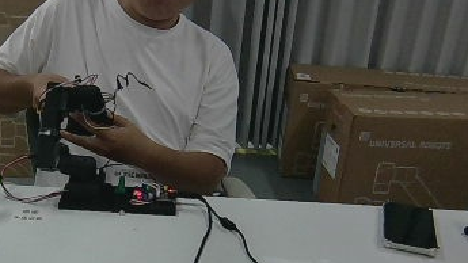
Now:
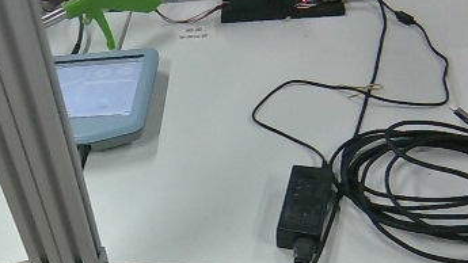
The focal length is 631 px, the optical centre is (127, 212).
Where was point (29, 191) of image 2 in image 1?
out of view
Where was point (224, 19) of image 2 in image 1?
[61, 205]
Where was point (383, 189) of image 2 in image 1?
out of view
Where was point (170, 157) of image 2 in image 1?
out of view
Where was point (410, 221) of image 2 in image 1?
out of view
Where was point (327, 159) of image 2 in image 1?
out of view
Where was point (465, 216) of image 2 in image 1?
out of view
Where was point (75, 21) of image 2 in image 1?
out of view
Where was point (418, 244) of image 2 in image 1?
out of view
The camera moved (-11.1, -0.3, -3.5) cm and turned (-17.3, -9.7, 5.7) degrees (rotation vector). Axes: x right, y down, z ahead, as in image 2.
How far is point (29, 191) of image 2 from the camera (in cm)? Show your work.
Match in image 1: out of view, so can't triangulate
Depth ≈ 49.1 cm
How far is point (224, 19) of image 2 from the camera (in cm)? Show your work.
Match in image 1: (61, 205)
Lens distortion: small
Corrected for the turn = (61, 205) rotated by (17.3, 9.7, -5.7) degrees = (158, 10)
Parallax in x = 158 − 224 = -66 px
Pixels from centre = 158 − 127 = 31 px
Depth = (focal length × move right − pixels from centre × move ahead) / parallax = (631 × (-11.1) − 31 × (-3.5)) / (-66) = (-7004.1 − (-108.5)) / (-66) = -6895.6 / (-66) = 104.5 cm
